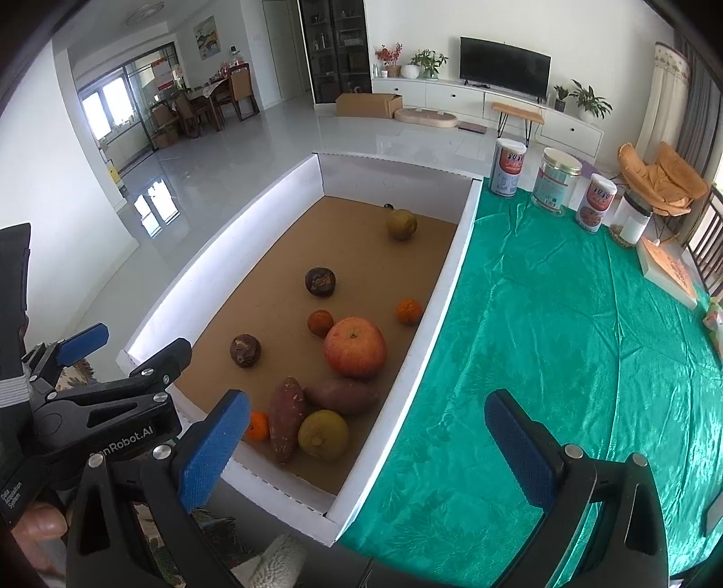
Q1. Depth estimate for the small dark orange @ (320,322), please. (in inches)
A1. Depth: 13.0 inches.

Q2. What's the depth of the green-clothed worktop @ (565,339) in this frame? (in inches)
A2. The depth is 12.3 inches.

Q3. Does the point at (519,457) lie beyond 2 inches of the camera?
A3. Yes

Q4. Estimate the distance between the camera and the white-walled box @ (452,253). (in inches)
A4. I'd estimate 10.9 inches.

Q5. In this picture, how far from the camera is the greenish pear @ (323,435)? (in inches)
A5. Maybe 9.2 inches.

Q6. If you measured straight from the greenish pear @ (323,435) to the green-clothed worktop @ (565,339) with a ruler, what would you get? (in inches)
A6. approx 13.1 inches

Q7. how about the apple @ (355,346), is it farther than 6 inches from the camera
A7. Yes

